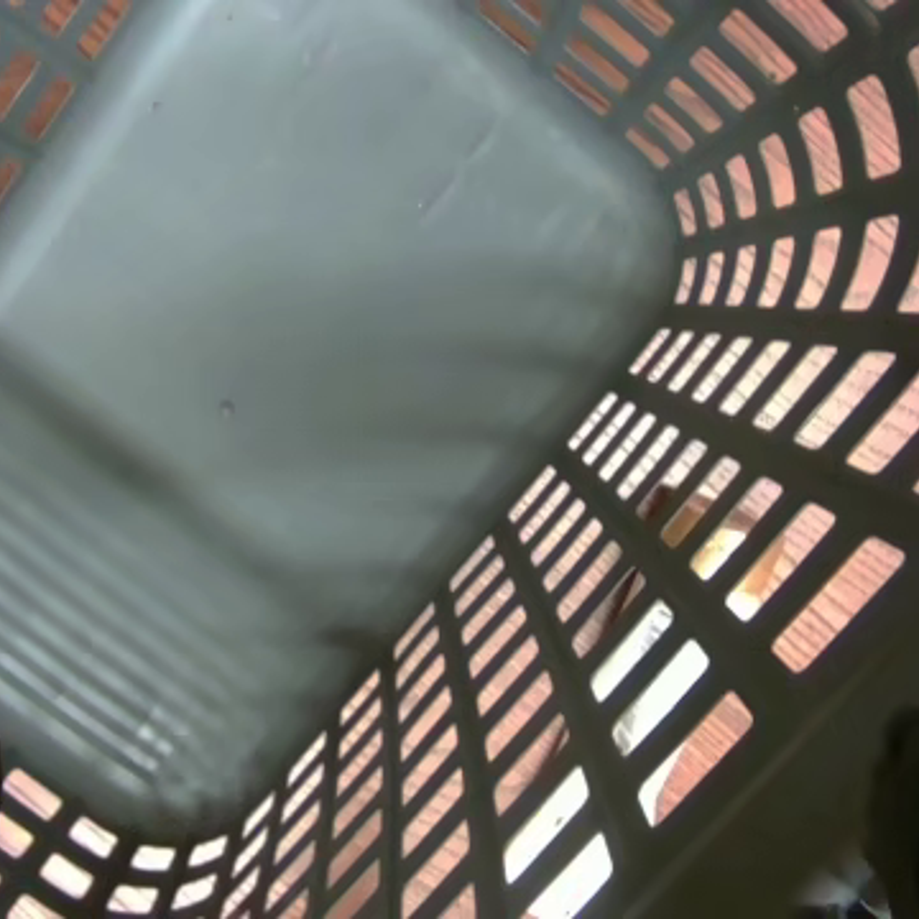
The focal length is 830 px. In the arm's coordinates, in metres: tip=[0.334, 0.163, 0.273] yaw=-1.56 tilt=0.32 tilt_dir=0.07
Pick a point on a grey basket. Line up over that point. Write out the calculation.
Grey basket: at (859, 501)
Spot straight below the gripper: (432, 456)
Gap right in the picture: about 0.081 m
Gap up in the picture: about 0.018 m (as if seen from straight overhead; perspective puts the point's pixel below the landing spot)
Picture right, in the arm's axes = (cos(yaw), sin(yaw)) = (cos(-1.56), sin(-1.56)) = (0.011, -1.000)
Picture up, in the arm's axes = (-sin(yaw), cos(yaw)) = (1.000, 0.011)
Move = gap right * picture right + gap up * picture up = 0.081 * (0.011, -1.000) + 0.018 * (1.000, 0.011) = (0.019, -0.081) m
Goal = tip + move = (0.334, 0.163) + (0.019, -0.081) = (0.353, 0.082) m
Length of the move = sqrt(0.019^2 + (-0.081)^2) = 0.083 m
Lined up already (within 0.02 m)? 0.083 >= 0.02, so no
